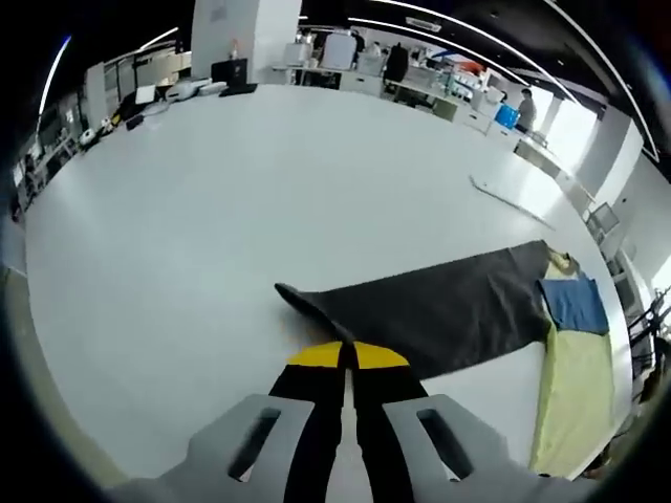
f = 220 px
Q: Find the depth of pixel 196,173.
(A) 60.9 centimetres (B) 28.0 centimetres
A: B
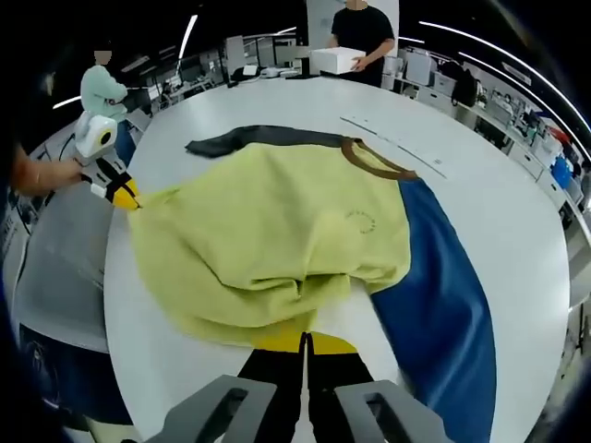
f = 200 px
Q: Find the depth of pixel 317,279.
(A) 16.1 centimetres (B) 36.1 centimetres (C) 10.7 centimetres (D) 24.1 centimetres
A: A
